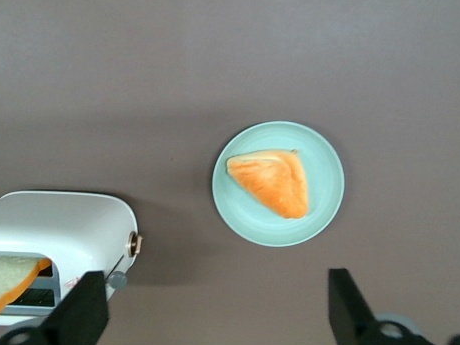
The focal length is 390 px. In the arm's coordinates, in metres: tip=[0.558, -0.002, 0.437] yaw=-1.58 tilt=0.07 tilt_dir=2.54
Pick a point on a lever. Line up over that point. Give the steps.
Lever: at (116, 277)
Going straight down, the gripper lands at: (252, 114)
Error right in the image ~ -0.179 m
Error up in the image ~ -0.196 m
Image right, in the arm's axes = (cos(yaw), sin(yaw)) = (cos(-1.58), sin(-1.58)) = (-0.009, -1.000)
Image up, in the arm's axes = (-sin(yaw), cos(yaw)) = (1.000, -0.009)
Move = error right * image right + error up * image up = -0.179 * (-0.009, -1.000) + (-0.196) * (1.000, -0.009) = (-0.194, 0.181) m
Goal = tip + move = (0.558, -0.002) + (-0.194, 0.181) = (0.364, 0.179) m
Length of the move = sqrt((-0.194)**2 + 0.181**2) = 0.265 m
Already lined up (within 0.02 m)? 0.265 >= 0.02, so no
